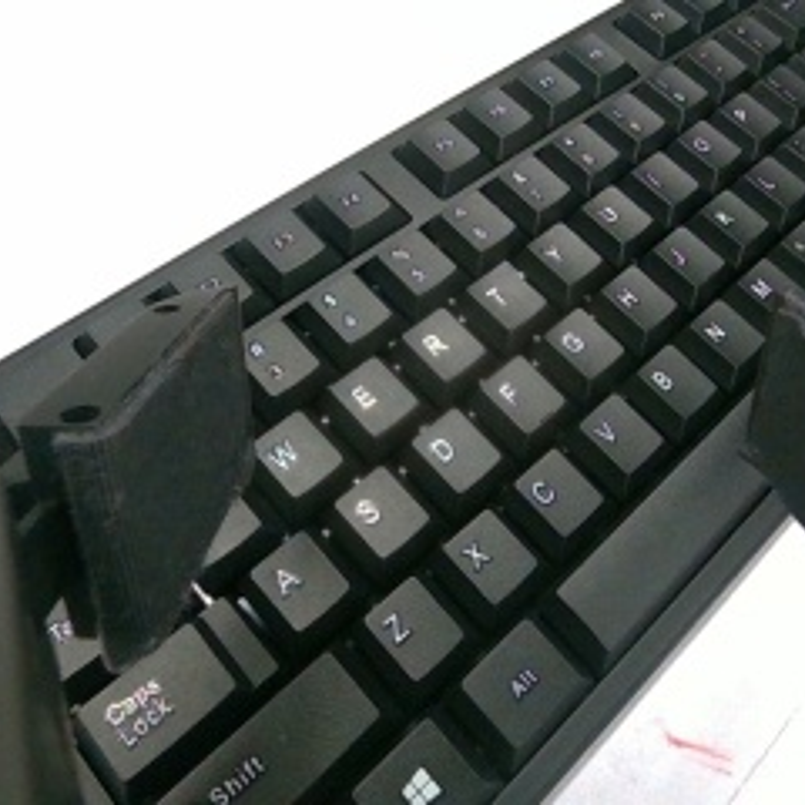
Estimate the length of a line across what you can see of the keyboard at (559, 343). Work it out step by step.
Real size ≈ 13.1 cm
Edges: (426, 115), (712, 604)
Size in pixels = √((712 − 426)² + (604 − 115)²) = 566 px
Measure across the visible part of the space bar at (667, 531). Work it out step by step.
Real size ≈ 1.5 cm
Edges: (642, 507), (699, 563)
Size in pixels = √((699 − 642)² + (563 − 507)²) = 80 px
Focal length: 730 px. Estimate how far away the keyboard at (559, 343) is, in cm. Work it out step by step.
Distance from the camera = focal length × real size ÷ size in pixels = 730 × 13.1 ÷ 566 = 16.9 cm
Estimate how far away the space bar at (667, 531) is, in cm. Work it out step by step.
Distance from the camera = focal length × real size ÷ size in pixels = 730 × 1.5 ÷ 80 = 13.7 cm
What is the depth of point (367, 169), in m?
0.173
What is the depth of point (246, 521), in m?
0.130
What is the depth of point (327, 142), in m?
0.201
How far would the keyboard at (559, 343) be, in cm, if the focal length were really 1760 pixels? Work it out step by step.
Distance from the camera = focal length × real size ÷ size in pixels = 1760 × 13.1 ÷ 566 = 40.7 cm
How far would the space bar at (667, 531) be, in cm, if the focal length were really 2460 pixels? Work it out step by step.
Distance from the camera = focal length × real size ÷ size in pixels = 2460 × 1.5 ÷ 80 = 46.1 cm
